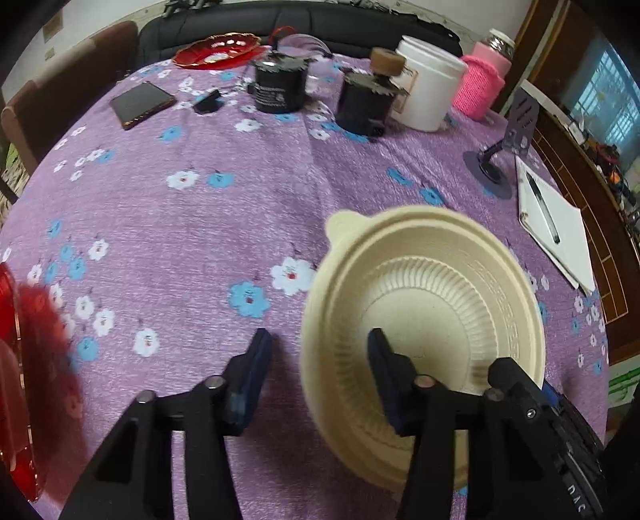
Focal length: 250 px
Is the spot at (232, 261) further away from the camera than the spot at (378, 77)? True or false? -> False
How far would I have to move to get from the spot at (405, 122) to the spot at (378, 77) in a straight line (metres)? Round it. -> 0.07
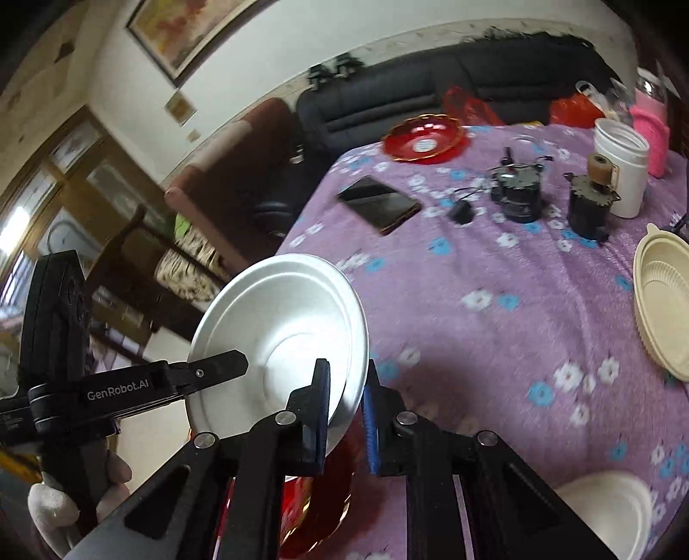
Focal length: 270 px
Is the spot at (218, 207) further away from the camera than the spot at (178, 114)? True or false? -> False
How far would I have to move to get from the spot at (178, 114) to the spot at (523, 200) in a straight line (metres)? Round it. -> 2.58
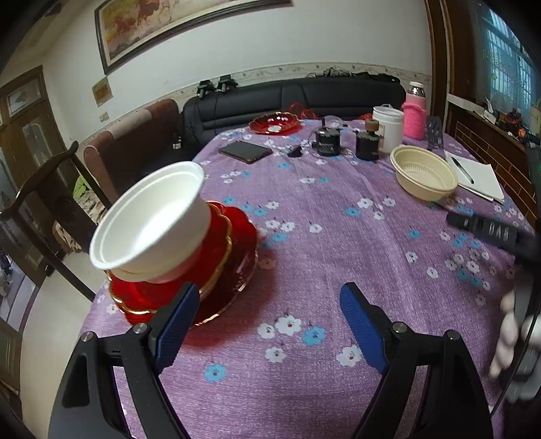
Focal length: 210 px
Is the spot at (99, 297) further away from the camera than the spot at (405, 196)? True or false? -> False
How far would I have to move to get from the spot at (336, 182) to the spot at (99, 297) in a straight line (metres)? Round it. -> 0.46
